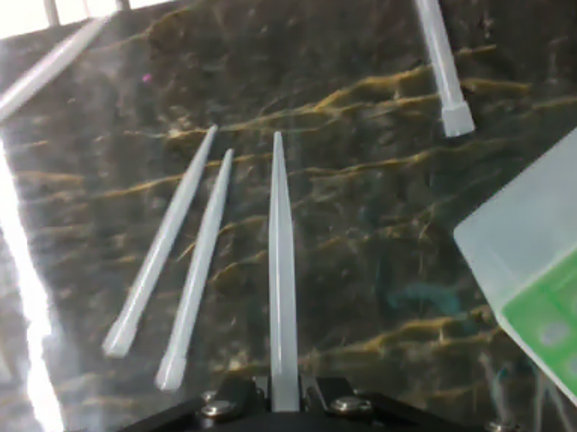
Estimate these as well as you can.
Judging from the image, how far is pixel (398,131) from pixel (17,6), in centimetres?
21.9

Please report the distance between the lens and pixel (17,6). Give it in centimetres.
36.9

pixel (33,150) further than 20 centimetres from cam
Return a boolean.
true

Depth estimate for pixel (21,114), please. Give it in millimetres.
383

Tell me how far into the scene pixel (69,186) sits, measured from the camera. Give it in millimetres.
392

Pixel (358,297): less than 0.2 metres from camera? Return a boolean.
false

